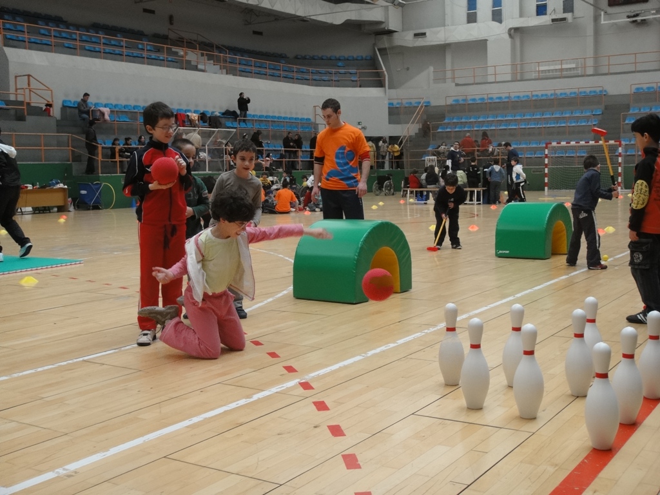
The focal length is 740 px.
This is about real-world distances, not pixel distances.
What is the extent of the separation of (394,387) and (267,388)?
0.79 m

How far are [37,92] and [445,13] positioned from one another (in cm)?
2038

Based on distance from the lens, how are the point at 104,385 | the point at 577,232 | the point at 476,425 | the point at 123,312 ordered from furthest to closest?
the point at 577,232
the point at 123,312
the point at 104,385
the point at 476,425

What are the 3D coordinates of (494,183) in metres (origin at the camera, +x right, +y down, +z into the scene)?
(5.31, -2.08, 23.84)

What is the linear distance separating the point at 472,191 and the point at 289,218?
8.92 m

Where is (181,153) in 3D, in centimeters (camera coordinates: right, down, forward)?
(-126, -80, 626)

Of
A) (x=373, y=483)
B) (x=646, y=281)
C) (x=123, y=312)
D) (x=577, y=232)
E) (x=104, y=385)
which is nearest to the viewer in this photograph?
(x=373, y=483)

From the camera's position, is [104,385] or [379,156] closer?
[104,385]

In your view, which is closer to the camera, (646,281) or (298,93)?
(646,281)

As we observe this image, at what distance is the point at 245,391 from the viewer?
4.54m

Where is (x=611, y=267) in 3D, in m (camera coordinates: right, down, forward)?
(3.65, 0.26, 9.55)

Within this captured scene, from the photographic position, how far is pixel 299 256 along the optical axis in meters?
7.64

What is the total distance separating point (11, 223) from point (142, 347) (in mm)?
5552

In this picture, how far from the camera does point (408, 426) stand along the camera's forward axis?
3887mm

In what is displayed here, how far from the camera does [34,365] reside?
5.23 m

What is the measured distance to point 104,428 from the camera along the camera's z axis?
3918 mm

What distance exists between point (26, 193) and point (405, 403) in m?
18.7

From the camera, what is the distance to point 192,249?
532 cm

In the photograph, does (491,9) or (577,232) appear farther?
(491,9)

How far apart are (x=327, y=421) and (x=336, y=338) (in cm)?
197

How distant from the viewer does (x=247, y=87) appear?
3112cm

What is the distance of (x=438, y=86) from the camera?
116ft

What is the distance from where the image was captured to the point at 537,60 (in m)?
34.8
